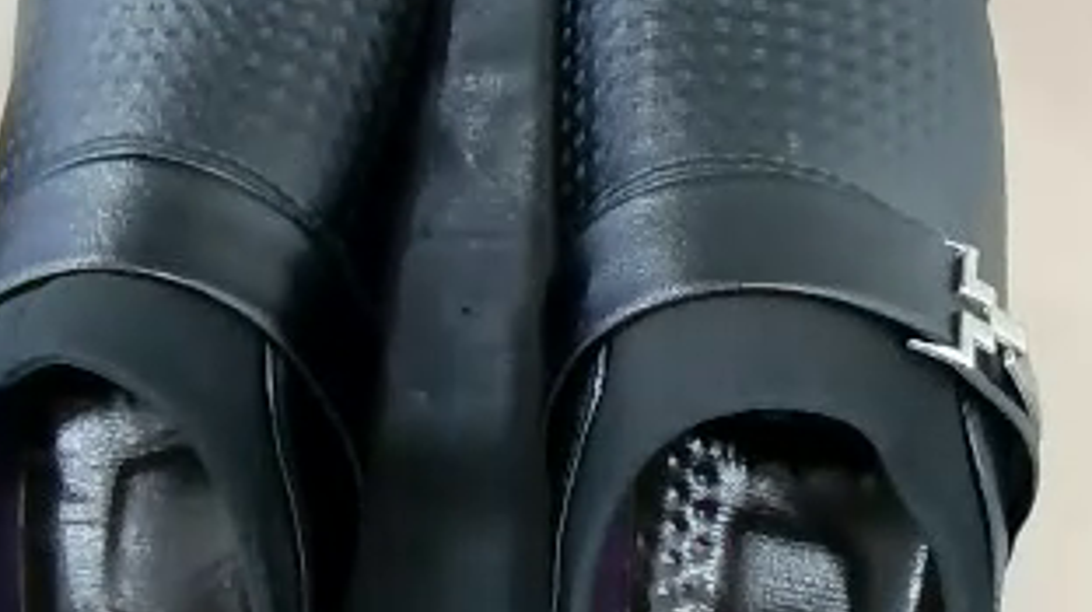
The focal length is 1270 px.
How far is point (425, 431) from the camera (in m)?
0.265
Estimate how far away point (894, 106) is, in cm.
19.0
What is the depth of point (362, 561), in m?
0.268
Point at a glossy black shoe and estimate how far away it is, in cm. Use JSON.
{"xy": [796, 396], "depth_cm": 16.1}
